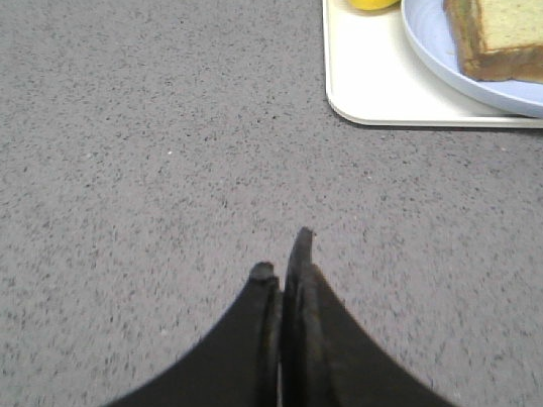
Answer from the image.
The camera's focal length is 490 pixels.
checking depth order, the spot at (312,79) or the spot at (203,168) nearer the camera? spot at (203,168)
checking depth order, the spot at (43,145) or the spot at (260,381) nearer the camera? spot at (260,381)
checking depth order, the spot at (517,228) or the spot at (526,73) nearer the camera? spot at (517,228)
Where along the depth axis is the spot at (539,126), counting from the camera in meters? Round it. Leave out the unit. 0.37
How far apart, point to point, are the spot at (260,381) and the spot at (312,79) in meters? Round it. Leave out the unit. 0.37
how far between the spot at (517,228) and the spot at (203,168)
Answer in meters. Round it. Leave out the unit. 0.22
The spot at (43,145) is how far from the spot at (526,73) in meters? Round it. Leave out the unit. 0.38
